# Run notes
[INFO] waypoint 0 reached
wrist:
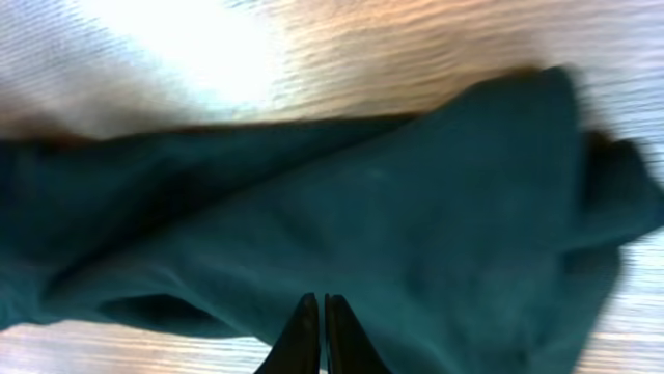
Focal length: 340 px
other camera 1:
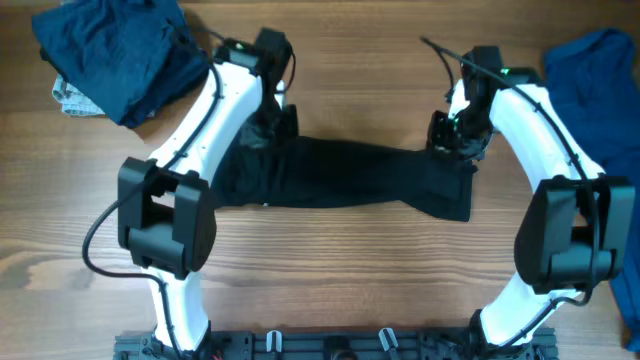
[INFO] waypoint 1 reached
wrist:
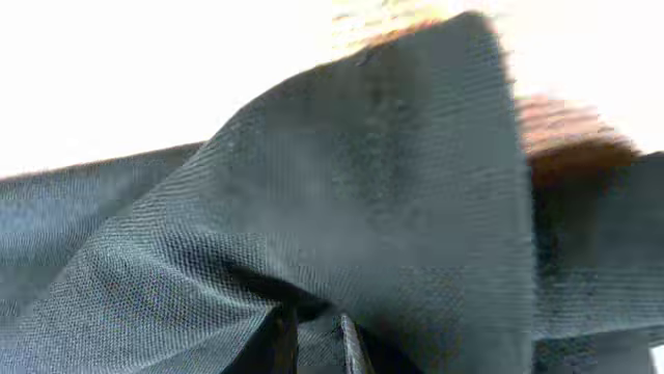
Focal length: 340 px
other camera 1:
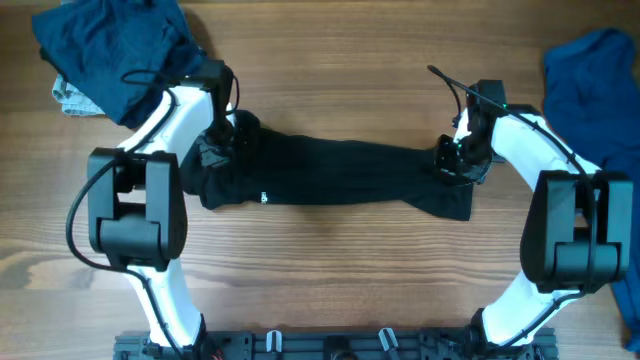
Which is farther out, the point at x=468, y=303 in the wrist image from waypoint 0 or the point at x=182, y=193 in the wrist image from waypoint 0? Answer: The point at x=182, y=193 in the wrist image from waypoint 0.
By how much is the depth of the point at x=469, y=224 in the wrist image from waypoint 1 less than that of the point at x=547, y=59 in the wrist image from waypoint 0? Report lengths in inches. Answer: 1.3 inches.
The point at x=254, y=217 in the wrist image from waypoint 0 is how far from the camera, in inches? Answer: 6.2 inches.
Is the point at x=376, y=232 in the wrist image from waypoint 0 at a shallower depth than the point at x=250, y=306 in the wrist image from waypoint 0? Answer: Yes.
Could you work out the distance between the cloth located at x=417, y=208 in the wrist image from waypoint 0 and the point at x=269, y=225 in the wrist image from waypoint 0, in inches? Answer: 2.6 inches.
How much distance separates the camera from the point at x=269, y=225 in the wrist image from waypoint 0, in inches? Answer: 6.2 inches.
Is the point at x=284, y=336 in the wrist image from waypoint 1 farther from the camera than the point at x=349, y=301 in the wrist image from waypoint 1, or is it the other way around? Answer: The point at x=349, y=301 in the wrist image from waypoint 1.
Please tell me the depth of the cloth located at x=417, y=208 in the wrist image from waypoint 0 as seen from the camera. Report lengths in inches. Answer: 5.4 inches.
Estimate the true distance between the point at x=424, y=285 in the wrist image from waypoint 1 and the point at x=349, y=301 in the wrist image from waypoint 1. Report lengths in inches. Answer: 0.8 inches.
